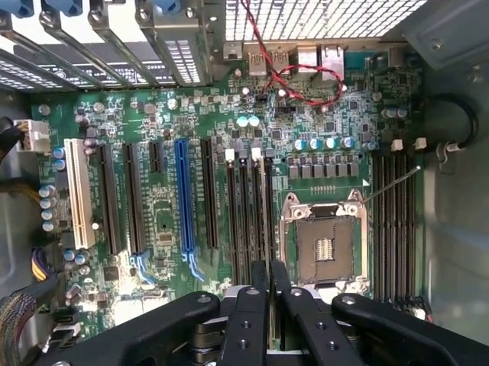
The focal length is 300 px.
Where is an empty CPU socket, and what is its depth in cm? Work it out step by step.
Location: (324, 244)
Endpoints: (324, 219), (327, 282)
Size in pixels = √((327 − 324)² + (282 − 219)²) = 63 px
Physical size ≈ 5.6 cm
Depth = focal length × physical size / size in pixels = 300 × 5.6 / 63 = 26.7 cm
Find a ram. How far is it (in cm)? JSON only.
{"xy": [267, 213], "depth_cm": 25.5}
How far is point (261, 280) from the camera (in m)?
0.12
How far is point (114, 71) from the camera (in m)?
0.20
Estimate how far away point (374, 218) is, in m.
0.26
